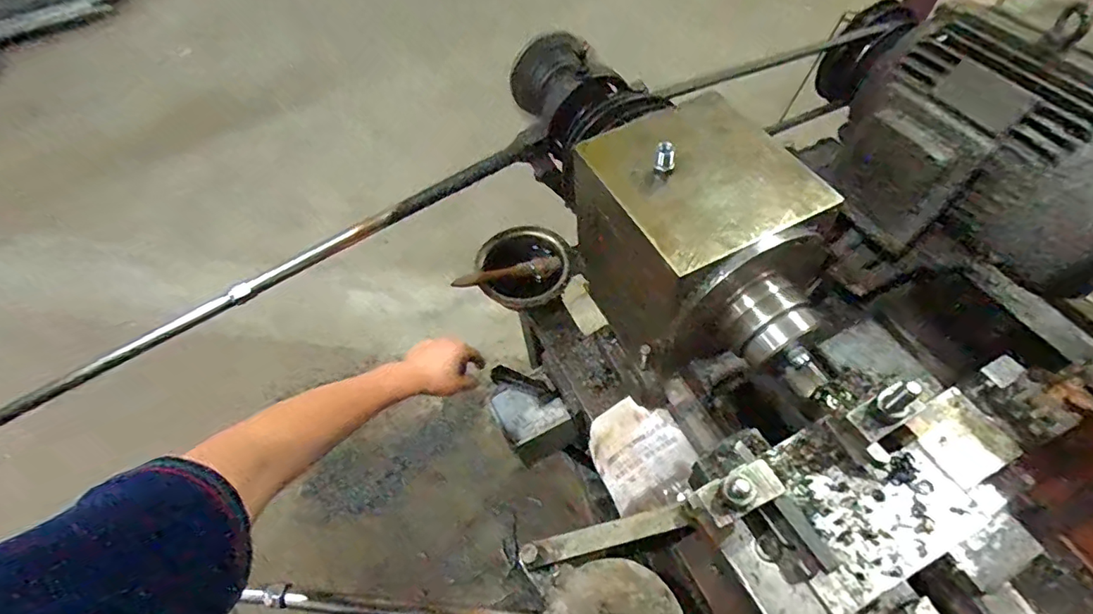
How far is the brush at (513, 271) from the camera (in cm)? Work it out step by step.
Opposite edges: (456, 278), (561, 265)
True size across the view ≈ 14.4 cm
Apparent size = √((561 − 456)² + (278 − 265)²) = 106 px
Focal length ≈ 520 px
Depth = focal length × true size / apparent size = 520 × 14.4 / 106 = 70.6 cm
